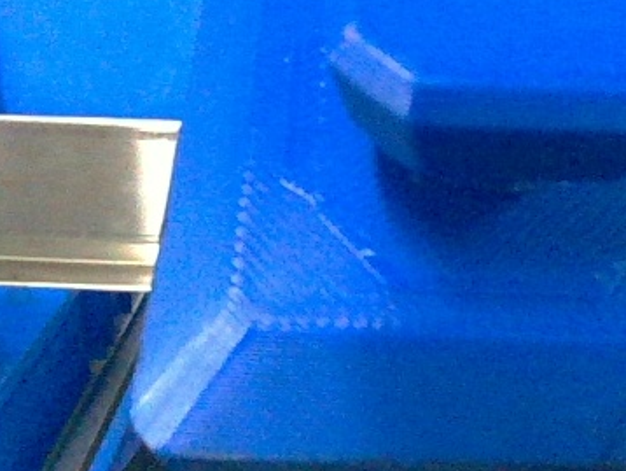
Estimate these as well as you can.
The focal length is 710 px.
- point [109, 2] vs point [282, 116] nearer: point [282, 116]
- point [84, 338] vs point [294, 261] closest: point [294, 261]
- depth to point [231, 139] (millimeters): 62
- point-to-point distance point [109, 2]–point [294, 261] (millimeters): 324
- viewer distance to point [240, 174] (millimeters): 61
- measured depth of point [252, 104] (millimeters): 64
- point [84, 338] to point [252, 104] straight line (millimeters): 1043
